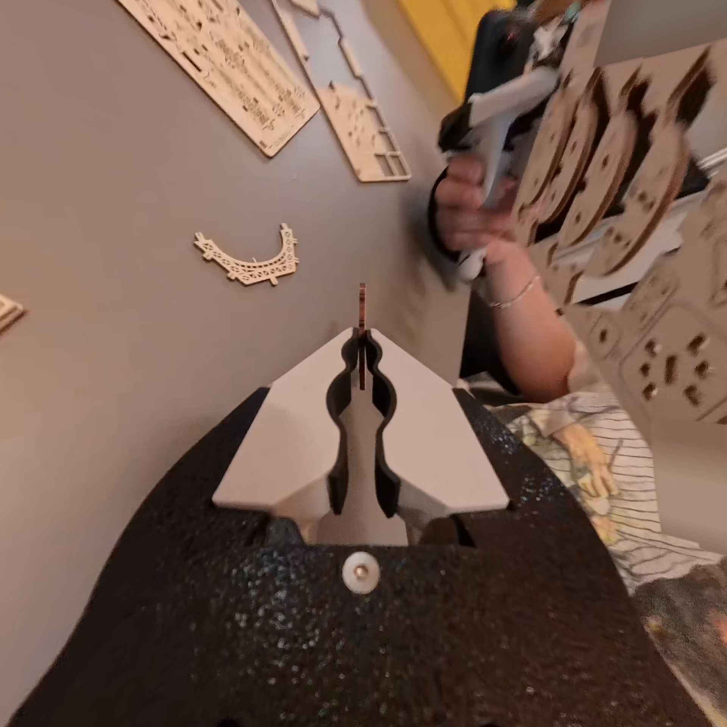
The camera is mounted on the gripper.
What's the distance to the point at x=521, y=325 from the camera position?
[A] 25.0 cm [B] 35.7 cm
B
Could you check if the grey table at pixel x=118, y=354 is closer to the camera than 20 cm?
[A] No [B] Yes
B
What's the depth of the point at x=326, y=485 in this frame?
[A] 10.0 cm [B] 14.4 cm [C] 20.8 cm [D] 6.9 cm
D
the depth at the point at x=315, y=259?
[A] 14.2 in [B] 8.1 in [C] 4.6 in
B
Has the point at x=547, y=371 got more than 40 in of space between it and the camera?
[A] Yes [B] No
B
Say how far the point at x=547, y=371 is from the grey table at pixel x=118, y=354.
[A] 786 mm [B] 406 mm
B
